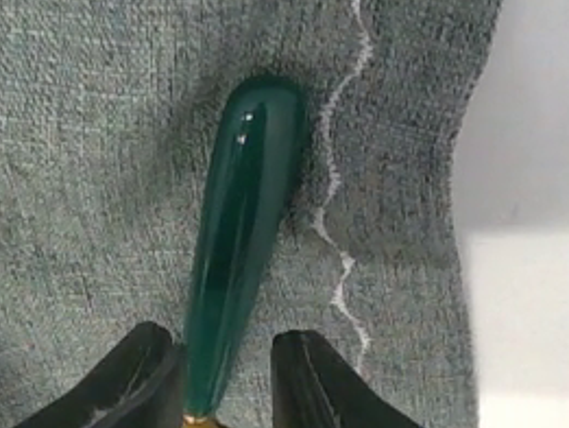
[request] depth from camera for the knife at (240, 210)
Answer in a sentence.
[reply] The range from the camera to the knife at (240, 210) is 152 mm.
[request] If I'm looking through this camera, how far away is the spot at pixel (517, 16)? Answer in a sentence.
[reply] From where the picture was taken, the spot at pixel (517, 16) is about 137 mm away.
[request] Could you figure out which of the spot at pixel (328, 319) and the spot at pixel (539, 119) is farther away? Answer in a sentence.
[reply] Seen from the camera, of the spot at pixel (328, 319) and the spot at pixel (539, 119) the further one is the spot at pixel (328, 319).
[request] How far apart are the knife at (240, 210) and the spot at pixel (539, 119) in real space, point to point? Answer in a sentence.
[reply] Between the knife at (240, 210) and the spot at pixel (539, 119), the distance is 54 mm.
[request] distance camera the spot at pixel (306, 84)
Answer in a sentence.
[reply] The z-distance from the camera to the spot at pixel (306, 84) is 144 mm.
